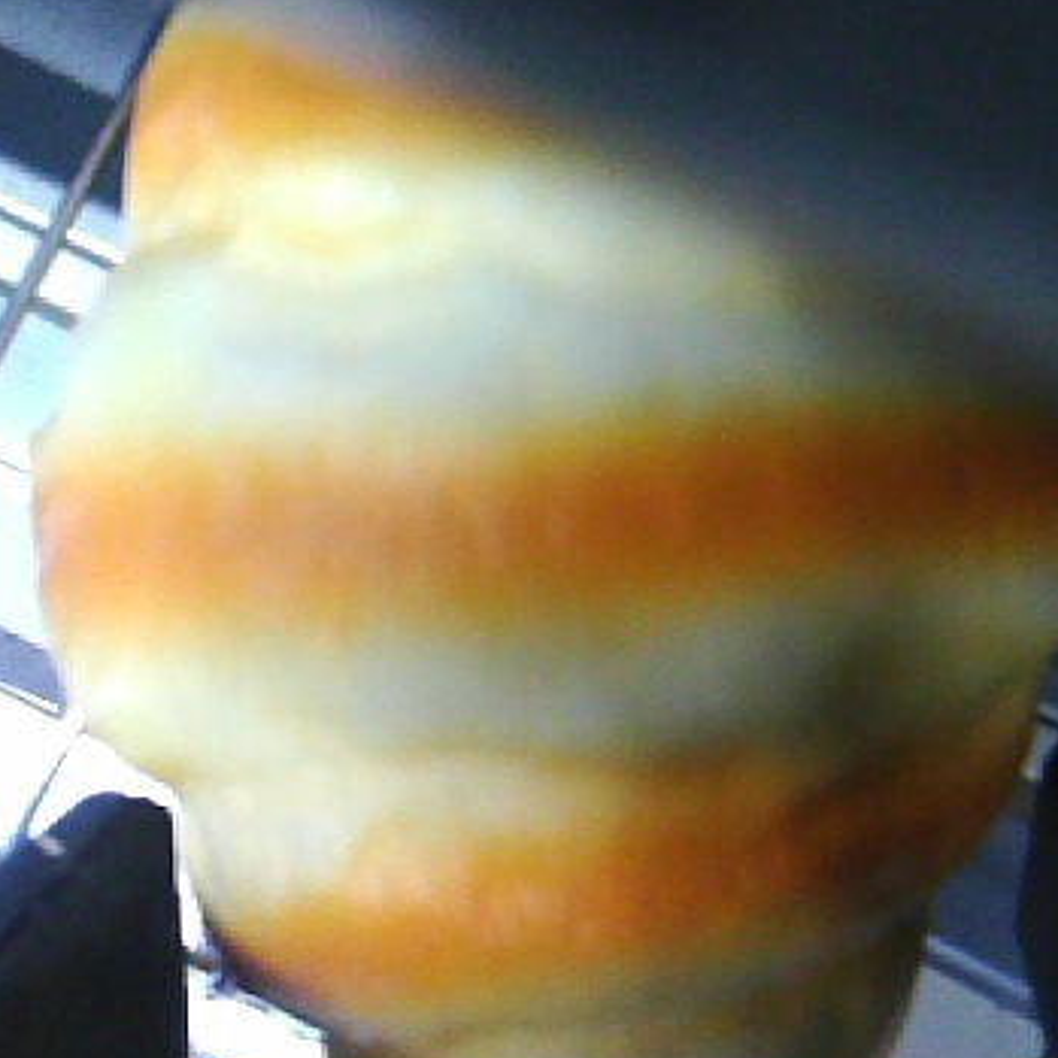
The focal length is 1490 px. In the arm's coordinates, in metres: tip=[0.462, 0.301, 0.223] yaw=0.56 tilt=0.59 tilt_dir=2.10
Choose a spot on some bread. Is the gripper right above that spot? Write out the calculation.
Bread: pixel (571, 604)
Where the gripper would land: (604, 889)
Gap right in the image ≈ -0.002 m
Gap up in the image ≈ 0.018 m
Image right, in the arm's axes = (cos(yaw), sin(yaw)) = (cos(0.56), sin(0.56)) = (0.847, 0.531)
Image up, in the arm's axes = (-sin(yaw), cos(yaw)) = (-0.531, 0.847)
Move = gap right × image right + gap up × image up = -0.002 × (0.847, 0.531) + 0.018 × (-0.531, 0.847) = (-0.011, 0.014) m
Goal = tip + move = (0.462, 0.301) + (-0.011, 0.014) = (0.451, 0.315) m
Distance to move = √((-0.011)² + 0.014²) = 0.018 m
Lined up (within 0.02 m)? 0.018 < 0.02, so yes
